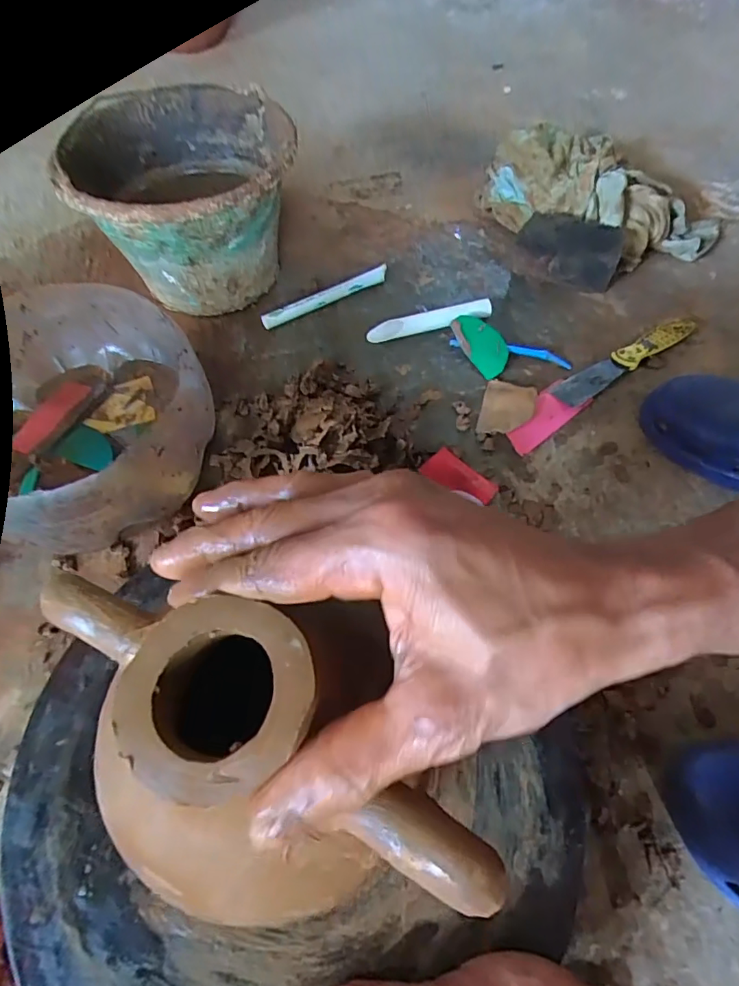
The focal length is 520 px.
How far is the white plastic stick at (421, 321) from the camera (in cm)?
63.3
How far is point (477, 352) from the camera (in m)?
0.606
